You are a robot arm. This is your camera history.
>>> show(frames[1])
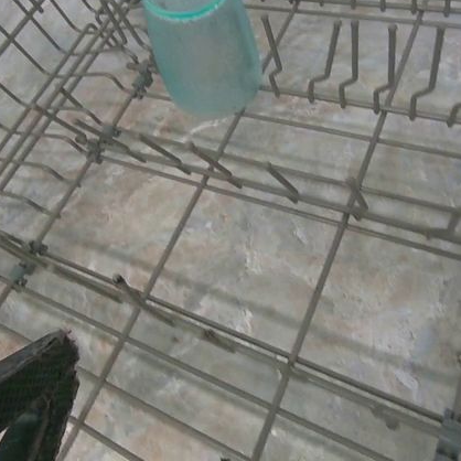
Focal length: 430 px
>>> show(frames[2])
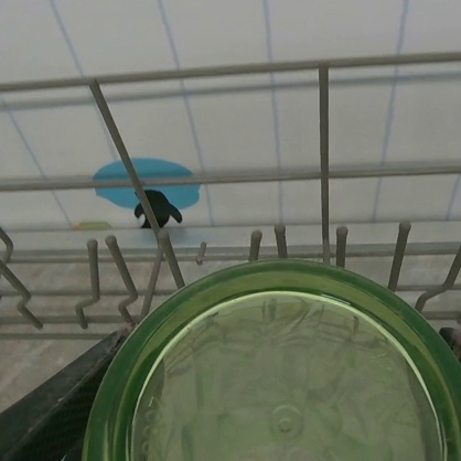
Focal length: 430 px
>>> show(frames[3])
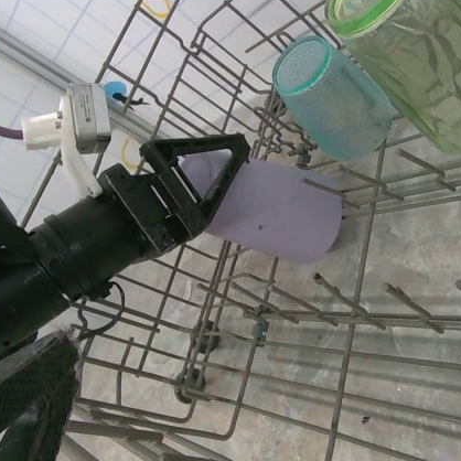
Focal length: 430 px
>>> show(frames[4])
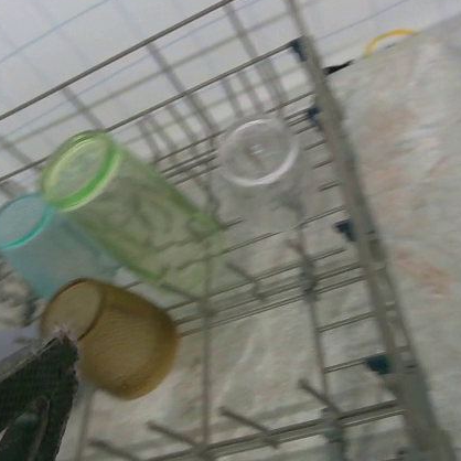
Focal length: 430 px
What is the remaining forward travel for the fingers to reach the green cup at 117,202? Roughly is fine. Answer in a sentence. I'd say 18 cm.
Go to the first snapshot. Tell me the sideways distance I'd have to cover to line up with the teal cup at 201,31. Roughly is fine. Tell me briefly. Something like 5 cm left.
